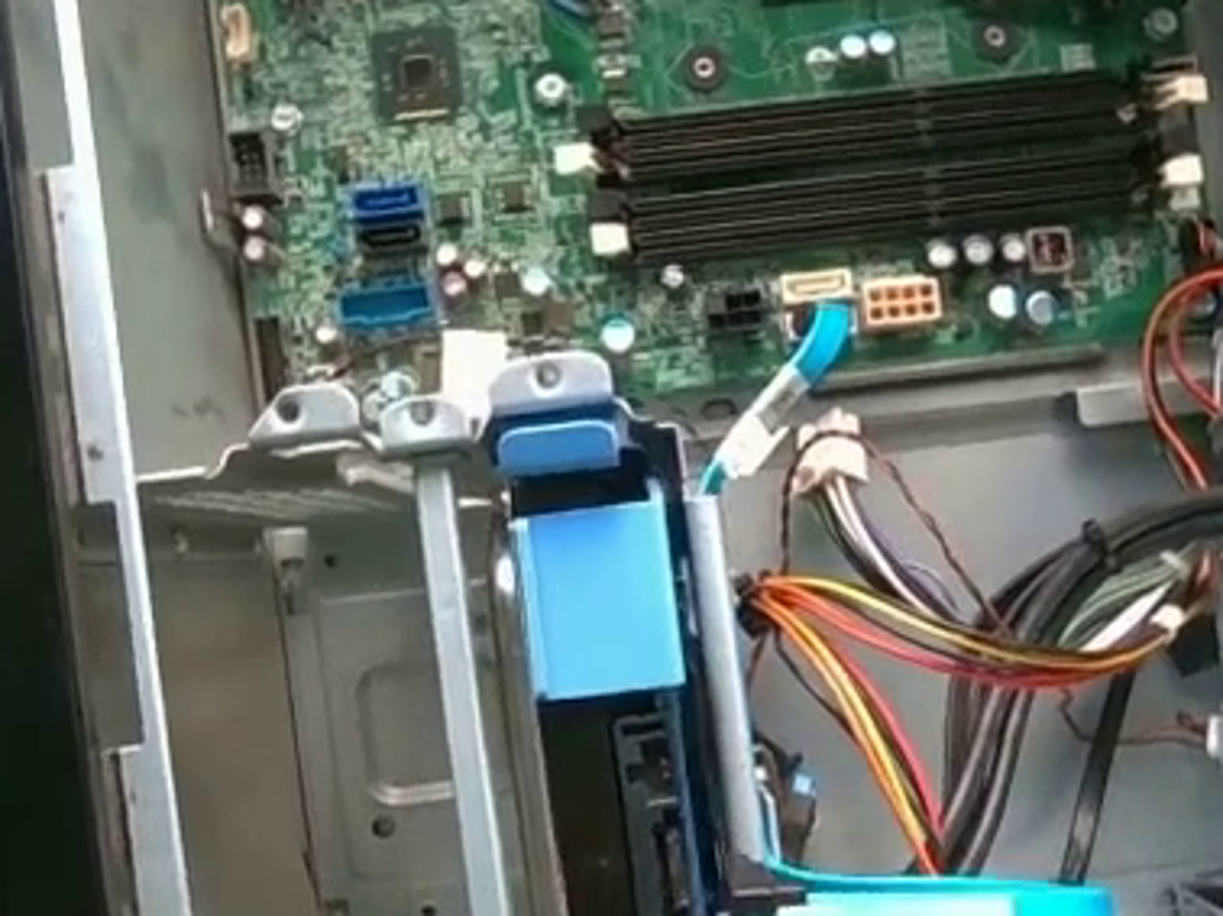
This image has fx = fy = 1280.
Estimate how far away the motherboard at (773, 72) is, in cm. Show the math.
True size: about 23.7 cm
Edges: (224, 72), (1179, 72)
Size in the image = 1179 - 224 = 955 px
Distance from the camera = focal length * true size / size in the image = 1280 * 23.7 / 955 = 31.8 cm
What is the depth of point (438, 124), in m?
0.318
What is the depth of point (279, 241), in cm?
31.6
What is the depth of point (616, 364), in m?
0.318
